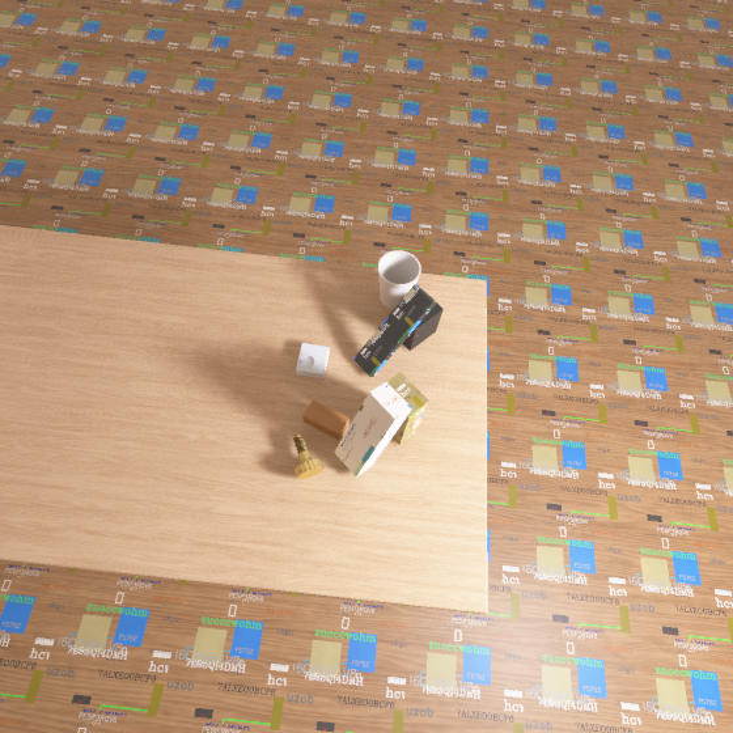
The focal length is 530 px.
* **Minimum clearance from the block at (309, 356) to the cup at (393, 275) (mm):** 157
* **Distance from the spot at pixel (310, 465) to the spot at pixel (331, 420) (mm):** 94
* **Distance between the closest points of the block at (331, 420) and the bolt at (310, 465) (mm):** 29
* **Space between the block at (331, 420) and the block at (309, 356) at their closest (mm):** 61
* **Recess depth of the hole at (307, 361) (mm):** 6
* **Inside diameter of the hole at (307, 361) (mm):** 27
